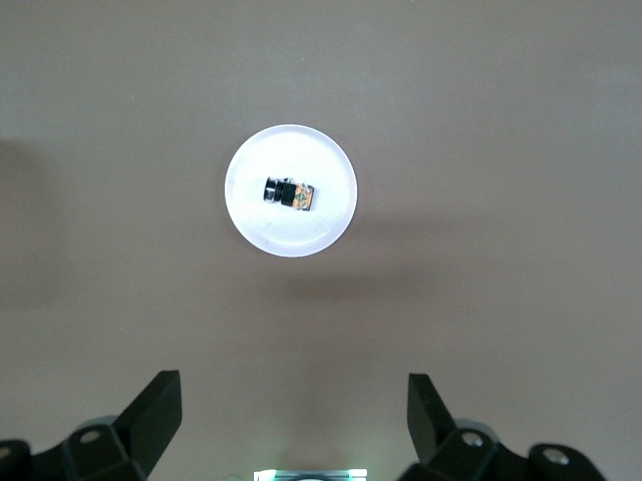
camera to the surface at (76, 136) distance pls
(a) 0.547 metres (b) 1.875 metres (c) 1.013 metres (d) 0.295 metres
a
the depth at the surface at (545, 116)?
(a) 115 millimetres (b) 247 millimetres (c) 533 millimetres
c
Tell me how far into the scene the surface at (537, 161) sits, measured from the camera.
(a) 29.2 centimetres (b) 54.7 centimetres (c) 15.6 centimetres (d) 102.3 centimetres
b
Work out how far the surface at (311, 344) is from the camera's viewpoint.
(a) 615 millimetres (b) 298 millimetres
a
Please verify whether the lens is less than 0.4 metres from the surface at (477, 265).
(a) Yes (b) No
b
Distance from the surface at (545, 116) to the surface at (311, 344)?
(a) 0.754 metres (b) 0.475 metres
b
